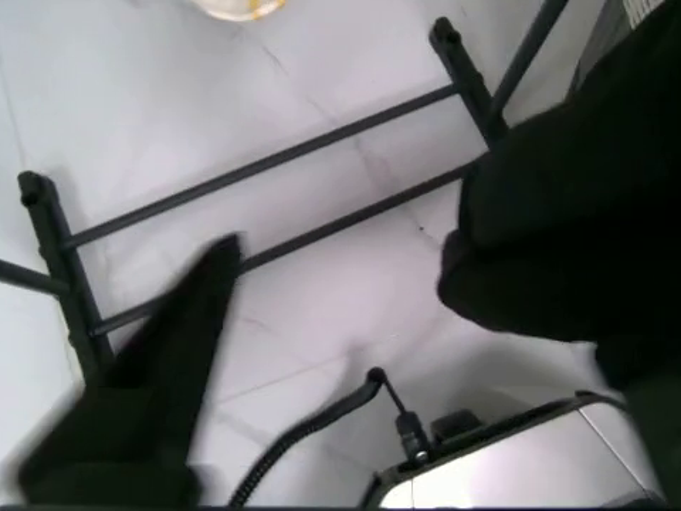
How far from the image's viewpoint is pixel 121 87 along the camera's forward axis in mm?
797

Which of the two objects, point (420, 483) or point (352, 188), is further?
point (352, 188)

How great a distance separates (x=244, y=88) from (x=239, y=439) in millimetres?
564

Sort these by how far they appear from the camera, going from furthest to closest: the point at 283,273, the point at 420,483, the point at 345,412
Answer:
the point at 283,273, the point at 345,412, the point at 420,483

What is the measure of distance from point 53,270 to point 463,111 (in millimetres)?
692

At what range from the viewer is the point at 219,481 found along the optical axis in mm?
652

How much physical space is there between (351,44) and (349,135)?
7.22 inches

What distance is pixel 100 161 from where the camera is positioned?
2.506 feet

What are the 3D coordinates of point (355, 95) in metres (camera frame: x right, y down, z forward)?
(0.027, -0.275, 0.795)

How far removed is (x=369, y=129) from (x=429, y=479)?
553 mm

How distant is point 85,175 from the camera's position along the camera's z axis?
758 mm

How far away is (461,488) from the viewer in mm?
418

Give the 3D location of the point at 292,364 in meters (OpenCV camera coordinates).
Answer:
(-0.069, 0.161, 0.686)

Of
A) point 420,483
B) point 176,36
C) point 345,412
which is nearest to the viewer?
point 420,483

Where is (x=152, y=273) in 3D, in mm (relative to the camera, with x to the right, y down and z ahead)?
(-285, 28, 718)

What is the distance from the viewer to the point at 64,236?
2.380 feet

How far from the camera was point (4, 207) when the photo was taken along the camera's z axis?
0.745 metres

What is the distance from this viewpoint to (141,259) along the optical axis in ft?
2.372

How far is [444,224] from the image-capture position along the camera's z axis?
738mm

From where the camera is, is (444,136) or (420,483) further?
(444,136)

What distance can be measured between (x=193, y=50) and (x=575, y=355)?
2.663ft

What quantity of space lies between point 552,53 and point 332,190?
486 mm
